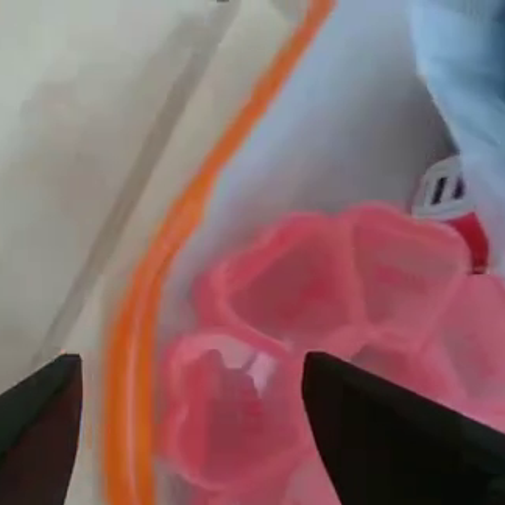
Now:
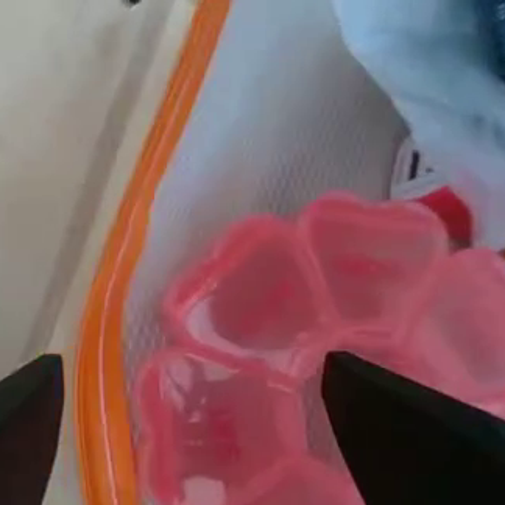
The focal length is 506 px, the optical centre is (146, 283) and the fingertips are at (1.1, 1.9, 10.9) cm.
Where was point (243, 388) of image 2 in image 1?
[272, 373]
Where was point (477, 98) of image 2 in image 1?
out of view
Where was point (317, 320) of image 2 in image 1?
[348, 318]
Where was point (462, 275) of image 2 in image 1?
[476, 297]
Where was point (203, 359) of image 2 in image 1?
[239, 339]
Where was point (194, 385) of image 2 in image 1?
[226, 362]
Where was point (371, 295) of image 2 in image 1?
[396, 303]
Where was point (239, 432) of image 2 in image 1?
[262, 413]
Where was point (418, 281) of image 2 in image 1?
[438, 296]
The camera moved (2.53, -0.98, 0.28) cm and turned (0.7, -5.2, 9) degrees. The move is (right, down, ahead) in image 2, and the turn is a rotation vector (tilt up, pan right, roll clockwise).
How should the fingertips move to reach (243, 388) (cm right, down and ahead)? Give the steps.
Same point in image 1: (272, 373)
Lens distortion: small
Corrected for the turn = (272, 373) rotated by (-0.7, 5.2, -9) degrees = (336, 357)
Shift in x = 336 - 243 = 93 px
Pixels from centre = 336 - 146 = 190 px
Depth = (focal length * move right - pixels from centre * move ahead) / shift = (506 * 2.53 - 190 * 0.28) / 93 = (1280.18 - 53.2) / 93 = 1226.98 / 93 = 13.2 cm
Right of the camera = (x - centre x) * depth / focal length = (243 - 146) * 13.2 / 506 = 2.5 cm
Down from the camera = (y - centre y) * depth / focal length = (388 - 283) * 13.2 / 506 = 2.7 cm
Offset = (right, down, depth) - fingertips = (2.5, 2.7, 13.2) - (1.1, 1.9, 10.9) = (1.4, 0.8, 2.3) cm
Is that point where the fingertips would close? no
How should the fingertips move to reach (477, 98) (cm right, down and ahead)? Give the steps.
Same point in image 1: out of view, so can't triangulate
Depth ≈ 14.8 cm
Right of the camera = (x - centre x) * depth / focal length = (477 - 146) * 14.8 / 506 = 9.7 cm
Down from the camera = (y - centre y) * depth / focal length = (98 - 283) * 14.8 / 506 = -5.4 cm
Offset = (right, down, depth) - fingertips = (9.7, -5.4, 14.8) - (1.1, 1.9, 10.9) = (8.6, -7.3, 3.9) cm
Is that point where the fingertips would close? no
